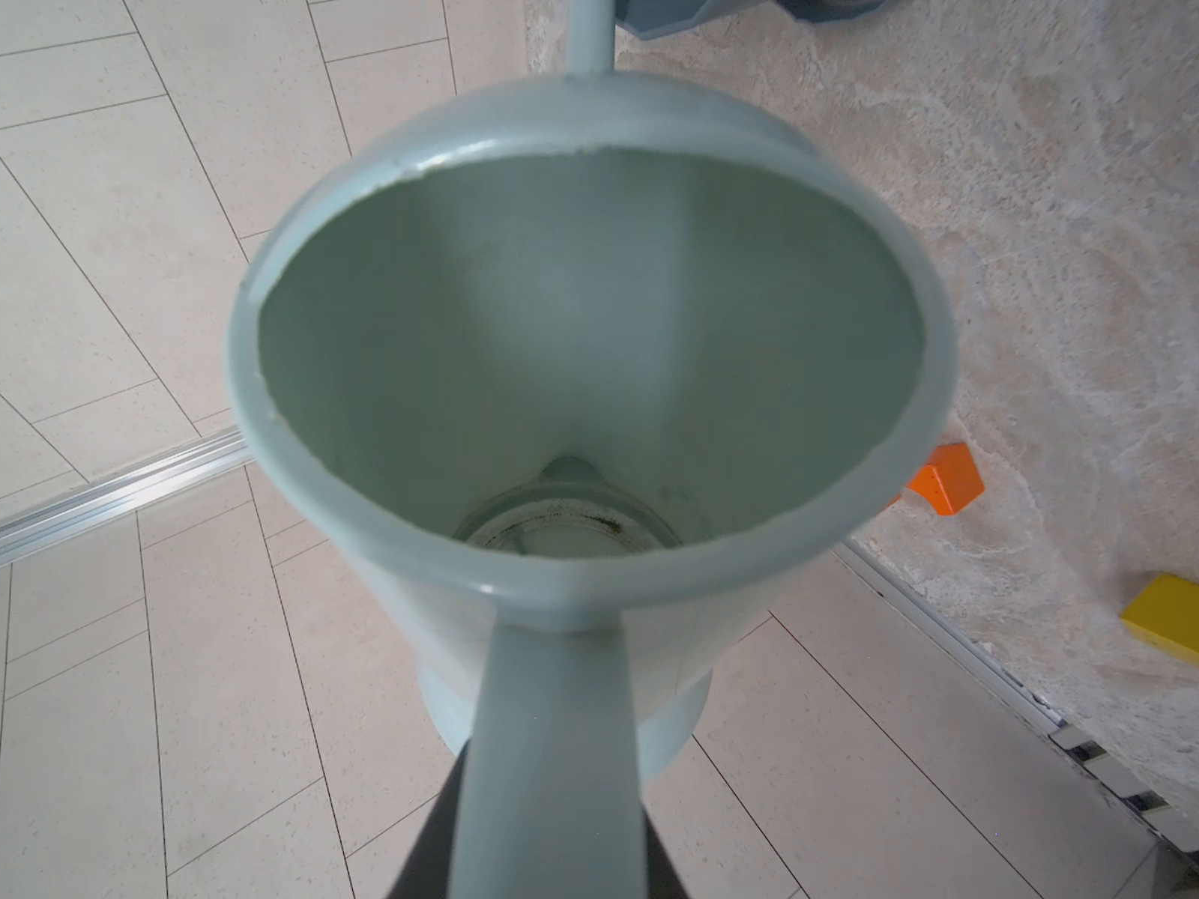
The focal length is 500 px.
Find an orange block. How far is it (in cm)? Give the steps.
Location: (947, 479)
Opposite edges: (930, 503), (971, 456)
Size in pixels = sqrt((971 - 930)^2 + (503 - 456)^2) = 62 px
Physical size: about 3.7 cm
Depth = focal length * physical size / size in pixels = 500 * 3.7 / 62 = 29.8 cm
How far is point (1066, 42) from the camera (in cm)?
19.8
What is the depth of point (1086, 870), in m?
0.314
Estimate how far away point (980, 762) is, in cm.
35.0
